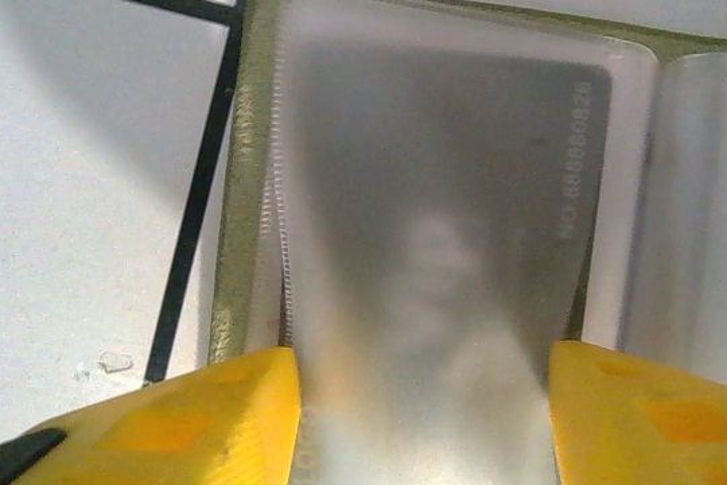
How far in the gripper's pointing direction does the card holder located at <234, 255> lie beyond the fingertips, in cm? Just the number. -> 1.4
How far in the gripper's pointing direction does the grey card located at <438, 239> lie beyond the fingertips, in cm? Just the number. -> 1.0
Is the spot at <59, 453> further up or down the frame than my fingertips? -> down
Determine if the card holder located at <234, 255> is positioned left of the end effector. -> yes
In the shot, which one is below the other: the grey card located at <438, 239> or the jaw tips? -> the jaw tips
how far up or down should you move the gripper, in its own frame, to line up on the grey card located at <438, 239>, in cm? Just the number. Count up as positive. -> 2.2
